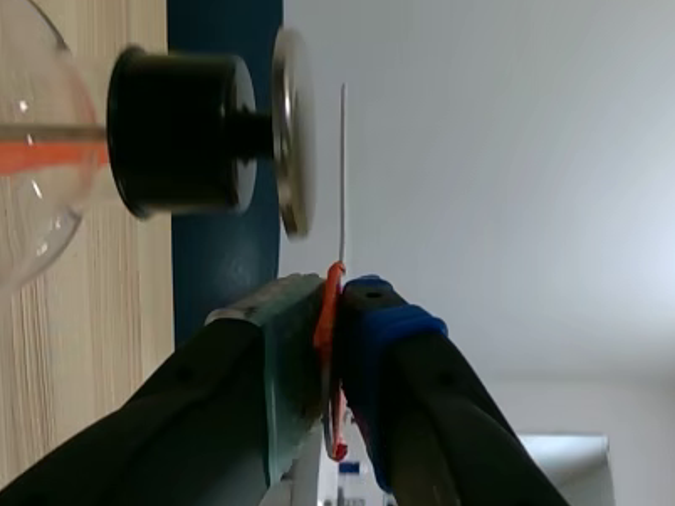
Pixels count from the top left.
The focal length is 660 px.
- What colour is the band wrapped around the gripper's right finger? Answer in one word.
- Blue
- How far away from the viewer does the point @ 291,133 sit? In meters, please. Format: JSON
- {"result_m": 0.137}
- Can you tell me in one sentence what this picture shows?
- A gripper holds a thin item with an orange part between its two fingers, next to a clear rounded glass or plastic object with a black cylindrical part and a shiny metal disc.
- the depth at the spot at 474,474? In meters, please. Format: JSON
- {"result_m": 0.070}
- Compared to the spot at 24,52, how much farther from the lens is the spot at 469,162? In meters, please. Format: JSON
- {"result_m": 1.268}
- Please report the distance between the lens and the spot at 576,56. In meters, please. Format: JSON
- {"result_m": 1.147}
